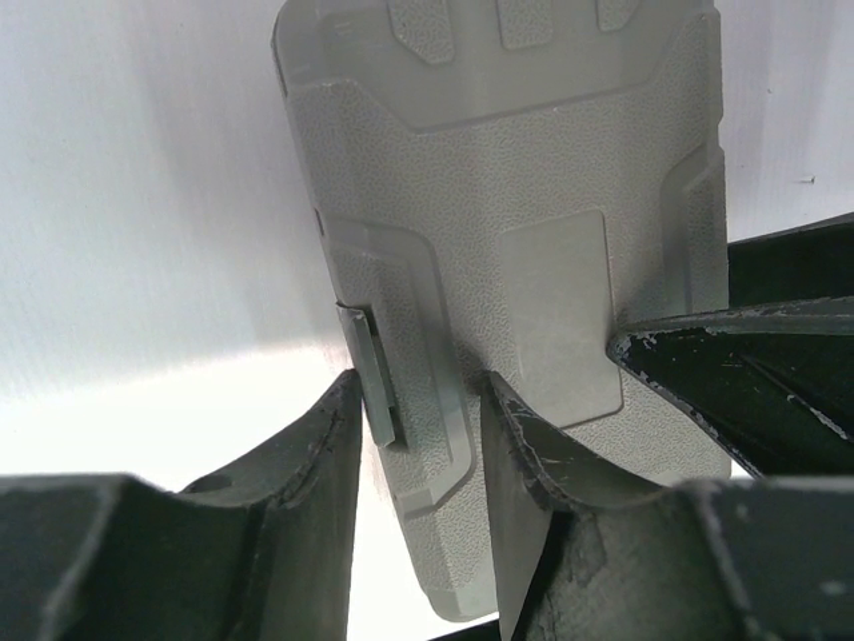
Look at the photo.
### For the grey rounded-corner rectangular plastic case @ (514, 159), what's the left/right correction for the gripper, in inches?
right by 0.9in

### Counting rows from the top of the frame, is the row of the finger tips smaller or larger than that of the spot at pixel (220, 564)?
smaller

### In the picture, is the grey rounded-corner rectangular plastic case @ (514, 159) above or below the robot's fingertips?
above

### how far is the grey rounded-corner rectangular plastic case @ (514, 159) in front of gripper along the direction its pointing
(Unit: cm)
approx. 3.4cm

